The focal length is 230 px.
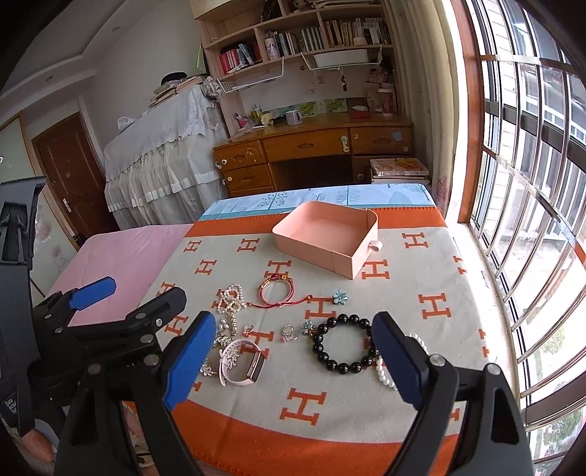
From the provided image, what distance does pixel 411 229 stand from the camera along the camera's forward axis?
40.3 centimetres

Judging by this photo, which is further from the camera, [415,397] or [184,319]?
[184,319]

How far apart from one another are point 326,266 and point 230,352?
207mm

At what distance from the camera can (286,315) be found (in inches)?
12.95

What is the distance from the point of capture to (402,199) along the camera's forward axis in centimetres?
49.1

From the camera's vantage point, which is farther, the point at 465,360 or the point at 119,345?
the point at 465,360

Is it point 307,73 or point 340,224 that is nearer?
point 340,224

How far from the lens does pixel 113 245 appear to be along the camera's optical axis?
103.2cm

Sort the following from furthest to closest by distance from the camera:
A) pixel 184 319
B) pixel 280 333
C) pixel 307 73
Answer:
pixel 307 73 > pixel 184 319 > pixel 280 333

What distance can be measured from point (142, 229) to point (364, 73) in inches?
67.53

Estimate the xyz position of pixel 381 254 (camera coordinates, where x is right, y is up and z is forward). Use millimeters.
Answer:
(156, -4, 376)

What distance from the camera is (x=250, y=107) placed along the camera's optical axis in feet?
4.824

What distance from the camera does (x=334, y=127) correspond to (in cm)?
100.8

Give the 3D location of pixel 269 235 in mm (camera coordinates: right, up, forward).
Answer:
(-54, 37, 494)

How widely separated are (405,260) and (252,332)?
0.910ft

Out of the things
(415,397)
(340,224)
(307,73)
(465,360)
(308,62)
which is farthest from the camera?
(307,73)

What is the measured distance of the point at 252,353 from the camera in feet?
0.954

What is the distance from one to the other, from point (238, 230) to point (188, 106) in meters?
1.253

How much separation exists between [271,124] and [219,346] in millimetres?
1508

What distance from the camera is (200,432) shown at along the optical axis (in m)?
0.204

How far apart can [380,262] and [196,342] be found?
33.5cm

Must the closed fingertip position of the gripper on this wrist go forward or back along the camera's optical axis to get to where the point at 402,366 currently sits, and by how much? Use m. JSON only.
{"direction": "back", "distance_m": 0.052}

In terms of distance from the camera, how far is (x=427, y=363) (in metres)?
0.070

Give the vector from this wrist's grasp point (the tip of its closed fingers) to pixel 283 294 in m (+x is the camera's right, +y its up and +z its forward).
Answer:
(-0.018, -0.033, 0.231)

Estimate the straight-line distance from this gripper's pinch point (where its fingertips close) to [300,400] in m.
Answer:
0.173

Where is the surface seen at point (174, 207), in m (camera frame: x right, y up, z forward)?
(-0.911, 0.345, 1.520)

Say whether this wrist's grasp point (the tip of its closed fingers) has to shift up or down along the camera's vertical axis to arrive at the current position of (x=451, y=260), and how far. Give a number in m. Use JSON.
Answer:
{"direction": "up", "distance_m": 0.022}
